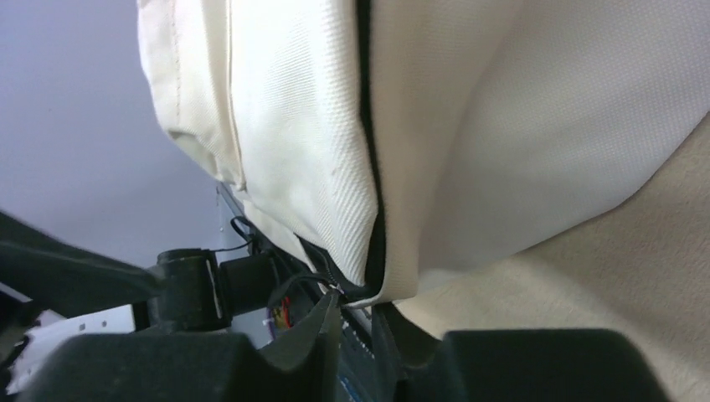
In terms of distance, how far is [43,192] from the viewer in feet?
1.675

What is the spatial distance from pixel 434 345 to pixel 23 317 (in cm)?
22.5

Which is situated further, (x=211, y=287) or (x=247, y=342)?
(x=211, y=287)

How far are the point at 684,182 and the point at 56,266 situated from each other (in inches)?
9.58

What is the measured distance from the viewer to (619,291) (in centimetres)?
13.4

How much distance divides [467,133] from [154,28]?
0.573 ft

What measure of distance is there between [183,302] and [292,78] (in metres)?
0.296

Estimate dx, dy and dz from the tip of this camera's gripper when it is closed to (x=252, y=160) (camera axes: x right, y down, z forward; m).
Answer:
(-0.052, -0.059, 0.036)

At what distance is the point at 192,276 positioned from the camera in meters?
0.357

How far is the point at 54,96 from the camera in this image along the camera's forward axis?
1.549 ft

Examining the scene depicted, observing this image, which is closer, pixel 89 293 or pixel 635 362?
pixel 635 362

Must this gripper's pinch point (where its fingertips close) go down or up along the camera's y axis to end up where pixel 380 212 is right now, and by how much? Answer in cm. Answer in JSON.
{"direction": "up", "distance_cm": 3.4}

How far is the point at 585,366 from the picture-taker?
0.105 ft

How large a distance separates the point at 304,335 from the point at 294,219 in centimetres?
8.4

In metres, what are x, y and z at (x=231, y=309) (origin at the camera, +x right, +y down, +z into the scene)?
(-0.135, 0.108, 0.377)

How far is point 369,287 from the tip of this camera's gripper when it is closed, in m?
0.029

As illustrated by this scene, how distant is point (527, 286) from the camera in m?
0.168

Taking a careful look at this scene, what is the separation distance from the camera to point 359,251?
0.367ft

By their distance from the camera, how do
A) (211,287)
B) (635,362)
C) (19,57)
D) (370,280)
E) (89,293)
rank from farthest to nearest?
(19,57), (211,287), (89,293), (370,280), (635,362)

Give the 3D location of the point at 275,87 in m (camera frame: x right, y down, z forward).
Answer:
(-0.032, -0.044, 0.136)

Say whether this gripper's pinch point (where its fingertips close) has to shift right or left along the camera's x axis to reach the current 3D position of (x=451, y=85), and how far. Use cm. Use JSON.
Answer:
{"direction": "right", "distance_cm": 2.8}

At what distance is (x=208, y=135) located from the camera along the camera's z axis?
0.638ft

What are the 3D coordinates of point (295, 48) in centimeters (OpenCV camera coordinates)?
(-2.1, -5.1, 11.7)

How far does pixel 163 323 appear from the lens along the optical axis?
0.333 metres

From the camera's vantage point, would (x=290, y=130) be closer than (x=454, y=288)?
Yes

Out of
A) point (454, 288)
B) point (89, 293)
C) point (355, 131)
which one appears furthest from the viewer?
point (454, 288)

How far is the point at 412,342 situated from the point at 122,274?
0.137 m
